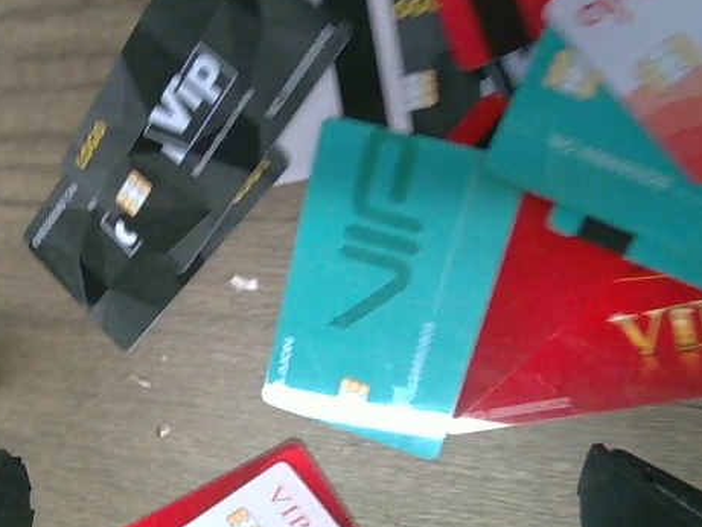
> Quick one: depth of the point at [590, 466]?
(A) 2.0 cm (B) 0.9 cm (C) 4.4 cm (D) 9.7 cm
D
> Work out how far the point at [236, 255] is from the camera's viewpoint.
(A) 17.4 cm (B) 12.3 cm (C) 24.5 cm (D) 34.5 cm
A
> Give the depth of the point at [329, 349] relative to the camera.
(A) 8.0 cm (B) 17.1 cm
B
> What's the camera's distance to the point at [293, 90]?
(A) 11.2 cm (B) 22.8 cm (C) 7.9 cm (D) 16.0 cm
D
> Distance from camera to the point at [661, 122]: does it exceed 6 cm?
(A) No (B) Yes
B
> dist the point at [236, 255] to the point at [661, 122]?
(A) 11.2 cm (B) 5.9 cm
A
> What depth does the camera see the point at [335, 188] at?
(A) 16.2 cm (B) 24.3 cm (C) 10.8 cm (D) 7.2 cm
A
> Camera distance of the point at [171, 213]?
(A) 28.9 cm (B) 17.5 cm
B
